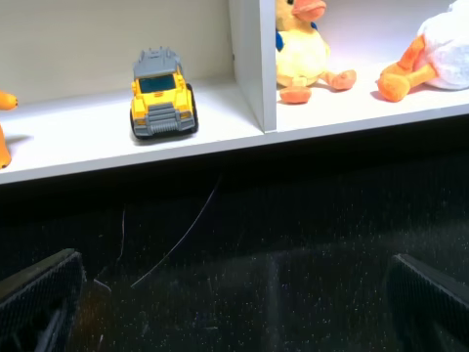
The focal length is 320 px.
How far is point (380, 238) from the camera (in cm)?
30.2
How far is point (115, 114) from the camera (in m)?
0.38
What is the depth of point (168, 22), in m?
0.41
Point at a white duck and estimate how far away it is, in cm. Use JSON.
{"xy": [466, 45], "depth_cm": 30.1}
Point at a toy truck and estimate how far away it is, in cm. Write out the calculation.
Position in the image: (164, 113)
Opposite edges: (154, 50), (166, 133)
Span in the image = sqrt((166 - 154)^2 + (133 - 50)^2) = 84 px
True span ≈ 8.1 cm
Depth = focal length * true span / span in the image = 320 * 8.1 / 84 = 30.9 cm
